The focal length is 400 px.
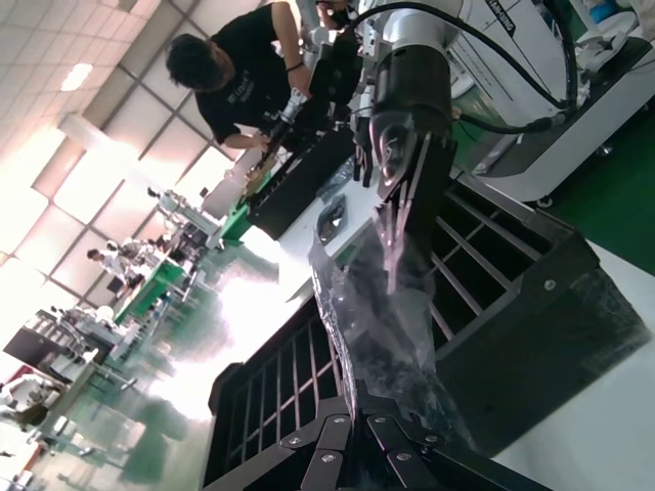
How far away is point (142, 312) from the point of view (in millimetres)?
5915

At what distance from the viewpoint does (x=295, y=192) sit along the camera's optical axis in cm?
159.0

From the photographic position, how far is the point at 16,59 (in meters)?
4.896

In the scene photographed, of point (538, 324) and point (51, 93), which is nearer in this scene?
point (538, 324)

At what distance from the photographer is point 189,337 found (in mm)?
4592

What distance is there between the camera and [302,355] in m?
0.645

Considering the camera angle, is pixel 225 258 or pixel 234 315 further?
pixel 225 258

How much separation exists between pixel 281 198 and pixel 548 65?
43.01 inches

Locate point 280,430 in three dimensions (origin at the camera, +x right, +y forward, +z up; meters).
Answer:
(-0.062, 0.551, -0.257)

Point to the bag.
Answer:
[384,297]

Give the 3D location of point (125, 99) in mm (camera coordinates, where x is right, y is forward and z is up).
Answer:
(-3470, 6894, 2496)

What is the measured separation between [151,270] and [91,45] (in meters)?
3.531

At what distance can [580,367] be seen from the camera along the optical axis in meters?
0.393

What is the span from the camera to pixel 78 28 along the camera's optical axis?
5461 mm

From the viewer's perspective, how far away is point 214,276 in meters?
5.651

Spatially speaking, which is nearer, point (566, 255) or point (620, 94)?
point (566, 255)

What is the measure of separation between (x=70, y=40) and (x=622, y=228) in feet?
22.179

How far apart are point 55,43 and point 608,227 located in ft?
21.547
